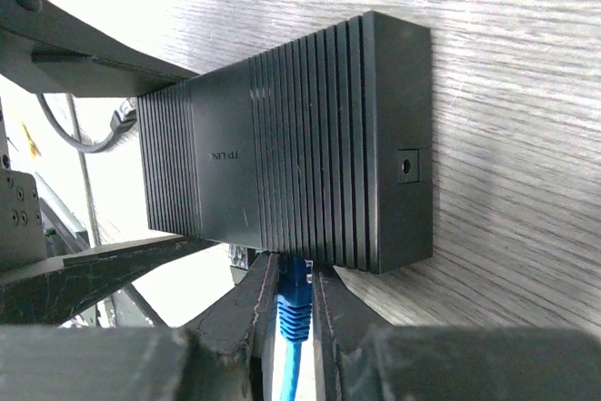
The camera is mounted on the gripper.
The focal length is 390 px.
What distance is the black ribbed plastic switch from the camera at? Round it. Tell me briefly. Answer: Roughly 5 inches.
Would the black ribbed plastic switch go between two walls 6 inches apart? Answer: Yes.
